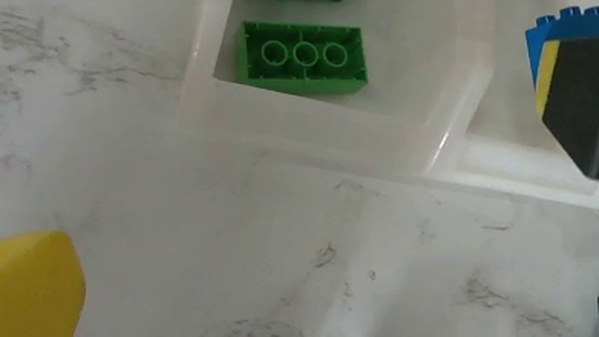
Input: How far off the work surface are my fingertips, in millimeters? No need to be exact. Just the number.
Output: 199
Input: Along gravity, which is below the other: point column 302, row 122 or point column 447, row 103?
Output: point column 302, row 122
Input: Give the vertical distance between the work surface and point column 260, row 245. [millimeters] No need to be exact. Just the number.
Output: 0
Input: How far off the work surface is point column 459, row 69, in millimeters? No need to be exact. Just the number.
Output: 75
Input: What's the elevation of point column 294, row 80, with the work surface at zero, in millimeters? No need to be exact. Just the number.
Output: 26
